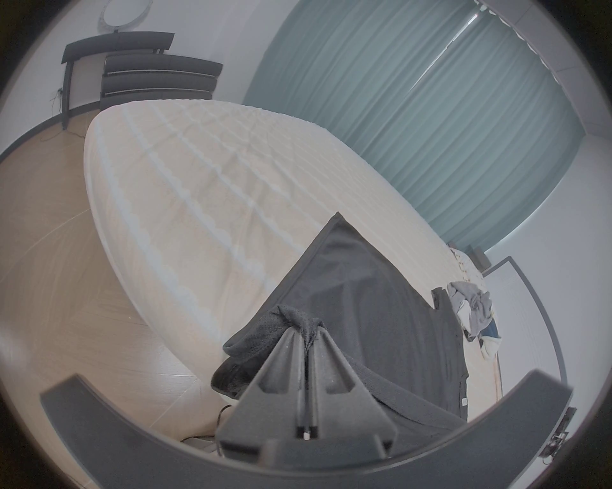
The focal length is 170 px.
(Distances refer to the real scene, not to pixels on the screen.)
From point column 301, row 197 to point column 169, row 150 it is 10.4 inches.
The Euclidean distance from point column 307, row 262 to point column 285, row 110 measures 77.7 inches.
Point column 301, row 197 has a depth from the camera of 12.9 inches.
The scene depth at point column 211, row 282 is 6.0 inches.
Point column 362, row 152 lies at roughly 54.9 inches from the camera.
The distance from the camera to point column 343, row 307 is 8.1 inches.
